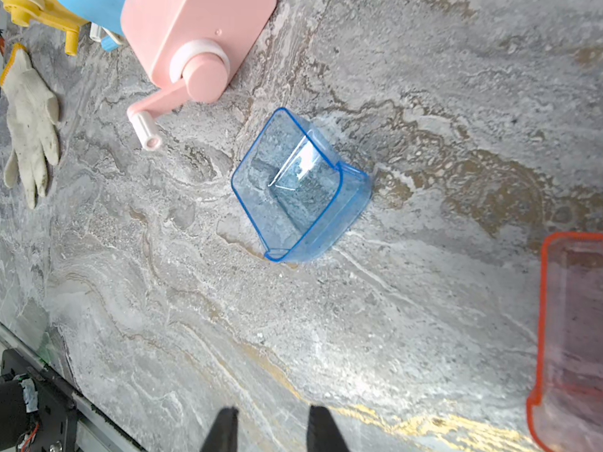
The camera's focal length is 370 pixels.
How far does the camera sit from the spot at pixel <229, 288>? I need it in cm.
23.4 centimetres
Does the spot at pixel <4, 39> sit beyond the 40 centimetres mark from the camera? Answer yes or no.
yes
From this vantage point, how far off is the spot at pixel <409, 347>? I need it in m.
0.168 metres
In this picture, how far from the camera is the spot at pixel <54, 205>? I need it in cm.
39.9 centimetres
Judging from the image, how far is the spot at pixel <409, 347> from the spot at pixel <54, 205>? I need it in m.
0.405 metres
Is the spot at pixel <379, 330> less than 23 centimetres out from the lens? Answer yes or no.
yes
